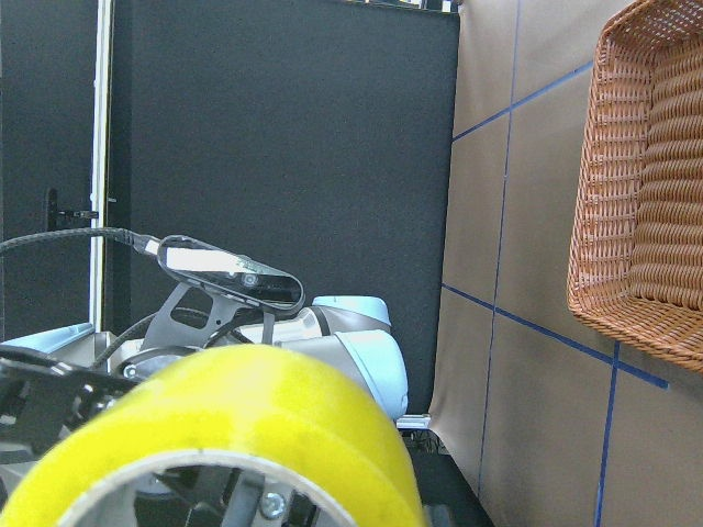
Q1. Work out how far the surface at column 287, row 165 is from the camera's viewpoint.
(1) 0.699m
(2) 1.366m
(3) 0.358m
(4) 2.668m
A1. 2

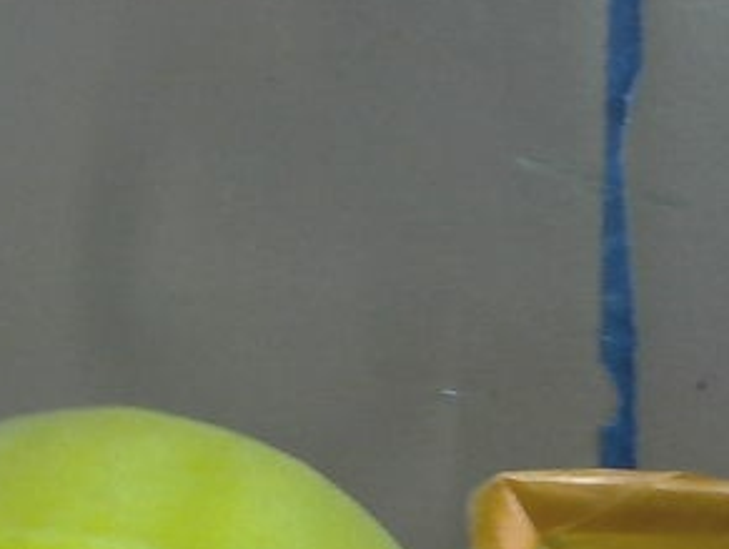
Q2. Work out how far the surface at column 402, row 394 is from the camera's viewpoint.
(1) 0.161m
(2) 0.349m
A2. 2

